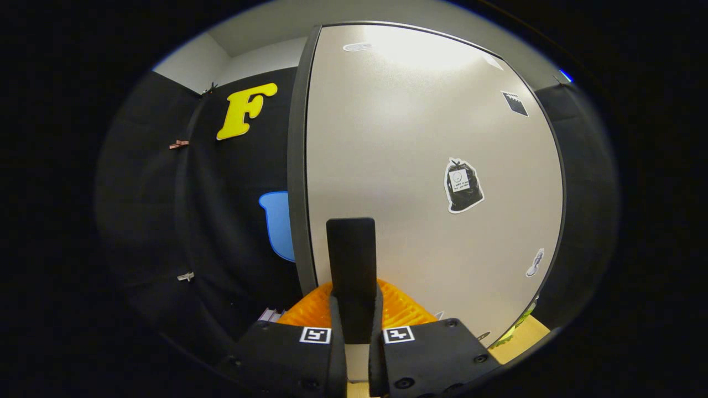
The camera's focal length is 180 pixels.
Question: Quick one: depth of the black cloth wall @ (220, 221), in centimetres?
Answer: 55.1 cm

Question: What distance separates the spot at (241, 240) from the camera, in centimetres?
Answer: 57.0 cm

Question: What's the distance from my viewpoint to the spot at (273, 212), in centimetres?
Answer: 57.7 cm

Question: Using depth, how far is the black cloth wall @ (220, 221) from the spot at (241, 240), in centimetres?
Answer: 12.1 cm

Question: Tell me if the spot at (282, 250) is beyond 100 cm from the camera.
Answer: no

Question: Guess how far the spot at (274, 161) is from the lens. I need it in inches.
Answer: 22.5 in

